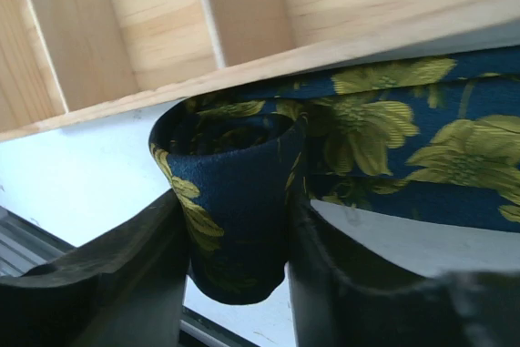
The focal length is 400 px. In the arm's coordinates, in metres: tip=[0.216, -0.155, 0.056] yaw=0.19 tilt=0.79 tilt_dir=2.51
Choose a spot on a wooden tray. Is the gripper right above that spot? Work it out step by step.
Wooden tray: at (113, 20)
Where the gripper would land: (287, 166)
Gap right in the picture ≈ -0.116 m
Gap up in the picture ≈ 0.062 m
Picture right, in the arm's axes = (cos(yaw), sin(yaw)) = (cos(0.19), sin(0.19)) = (0.982, 0.189)
Picture up, in the arm's axes = (-sin(yaw), cos(yaw)) = (-0.189, 0.982)
Move = gap right * picture right + gap up * picture up = -0.116 * (0.982, 0.189) + 0.062 * (-0.189, 0.982) = (-0.126, 0.039) m
New position = tip + move = (0.216, -0.155) + (-0.126, 0.039) = (0.090, -0.116) m
Distance to move = sqrt((-0.126)^2 + 0.039^2) = 0.132 m
Lined up (within 0.02 m)? 0.132 >= 0.02, so no
